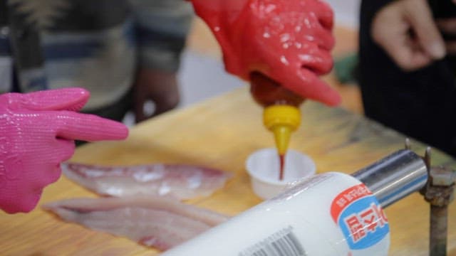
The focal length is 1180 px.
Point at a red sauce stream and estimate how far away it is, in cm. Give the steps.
Position in the image: (281, 166)
Opposite edges: (281, 154), (281, 180)
Apparent size = 180 − 154 = 26 px
Real size ≈ 2.7 cm
Distance = focal length × real size ÷ apparent size = 1180 × 2.7 ÷ 26 = 122.5 cm
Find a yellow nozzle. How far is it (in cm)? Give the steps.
Position in the image: (281, 124)
Opposite edges: (281, 105), (283, 154)
Apparent size = √((283 − 281)² + (154 − 105)²) = 49 px
Real size ≈ 5.0 cm
Distance = focal length × real size ÷ apparent size = 1180 × 5.0 ÷ 49 = 120.4 cm
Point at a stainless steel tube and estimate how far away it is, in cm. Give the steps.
Position in the image: (395, 176)
Opposite edges: (365, 185), (425, 167)
Apparent size = √((425 − 365)² + (185 − 167)²) = 63 px
Real size ≈ 5.4 cm
Distance = focal length × real size ÷ apparent size = 1180 × 5.4 ÷ 63 = 101.1 cm
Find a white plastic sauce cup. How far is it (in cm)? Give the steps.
Position in the image: (271, 171)
Opposite edges: (250, 176), (314, 163)
Apparent size = √((314 − 250)² + (176 − 163)²) = 65 px
Real size ≈ 7.0 cm
Distance = focal length × real size ÷ apparent size = 1180 × 7.0 ÷ 65 = 127.1 cm
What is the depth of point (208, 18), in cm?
124.3
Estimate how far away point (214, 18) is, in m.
1.238
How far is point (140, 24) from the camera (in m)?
1.580
